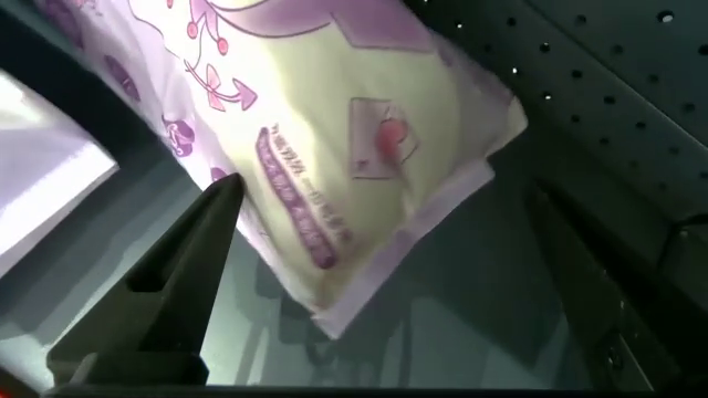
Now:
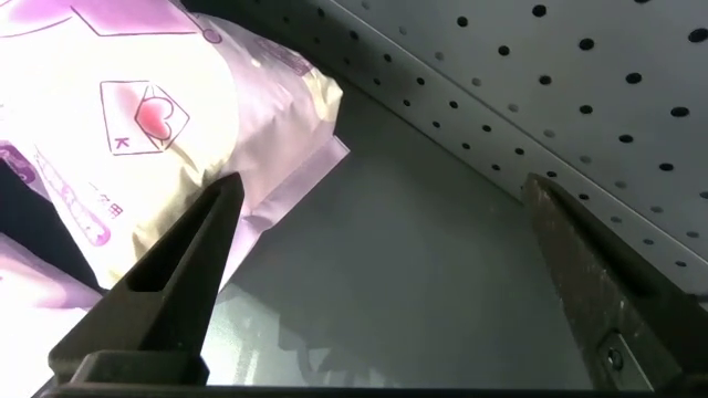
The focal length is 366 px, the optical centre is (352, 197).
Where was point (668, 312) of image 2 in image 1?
on the gripper
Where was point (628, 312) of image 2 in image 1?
on the gripper
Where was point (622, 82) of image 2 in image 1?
out of view
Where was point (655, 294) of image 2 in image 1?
on the gripper
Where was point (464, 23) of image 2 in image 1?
out of view
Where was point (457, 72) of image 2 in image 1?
out of view
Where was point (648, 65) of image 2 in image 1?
out of view
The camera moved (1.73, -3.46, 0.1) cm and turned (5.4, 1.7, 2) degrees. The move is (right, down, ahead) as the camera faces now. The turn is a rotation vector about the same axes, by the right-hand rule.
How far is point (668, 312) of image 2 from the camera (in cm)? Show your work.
In image 1: it moves with the camera, so can't triangulate
Estimated depth ≈ 7.1 cm
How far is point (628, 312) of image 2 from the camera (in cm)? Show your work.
In image 1: it moves with the camera, so can't triangulate
Estimated depth ≈ 7.5 cm
